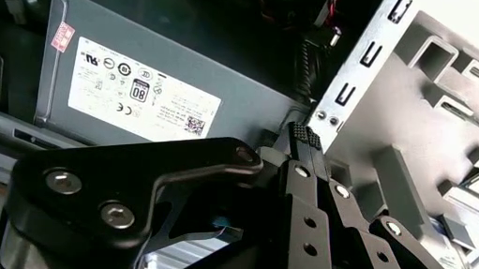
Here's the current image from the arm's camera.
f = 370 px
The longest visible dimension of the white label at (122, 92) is 3 inches.
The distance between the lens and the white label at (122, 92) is 8 inches.
